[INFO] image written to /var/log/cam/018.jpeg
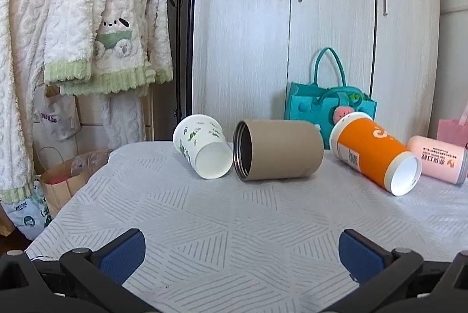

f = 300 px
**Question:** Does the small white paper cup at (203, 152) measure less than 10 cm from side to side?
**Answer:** yes

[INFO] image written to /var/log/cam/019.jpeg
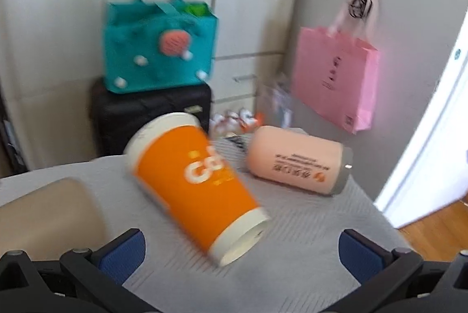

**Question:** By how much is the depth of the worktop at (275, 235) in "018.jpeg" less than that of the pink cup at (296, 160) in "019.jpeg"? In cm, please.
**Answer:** 4.8 cm

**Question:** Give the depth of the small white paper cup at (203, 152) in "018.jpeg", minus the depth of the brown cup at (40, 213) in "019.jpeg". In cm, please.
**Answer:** 18.0 cm

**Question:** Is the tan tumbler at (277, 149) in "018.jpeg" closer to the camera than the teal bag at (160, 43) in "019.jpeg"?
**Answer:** yes

